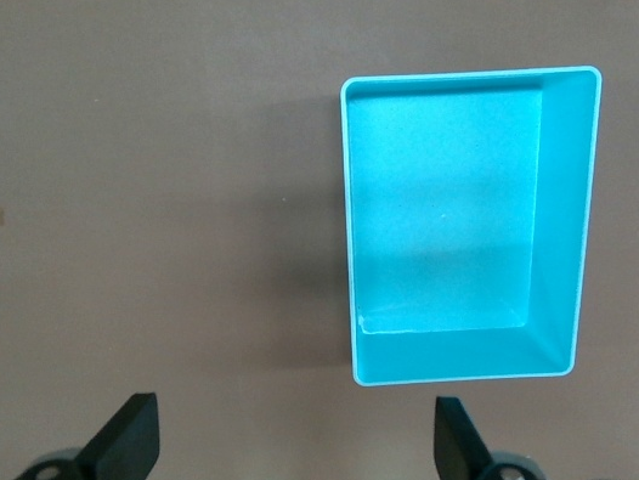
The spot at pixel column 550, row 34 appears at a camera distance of five hundred three millimetres.
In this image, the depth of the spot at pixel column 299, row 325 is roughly six hundred two millimetres.
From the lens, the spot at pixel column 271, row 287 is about five hundred eighty-nine millimetres away.
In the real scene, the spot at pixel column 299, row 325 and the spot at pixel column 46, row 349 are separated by three hundred thirty-three millimetres, point to point.
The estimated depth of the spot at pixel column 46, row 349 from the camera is six hundred nineteen millimetres.
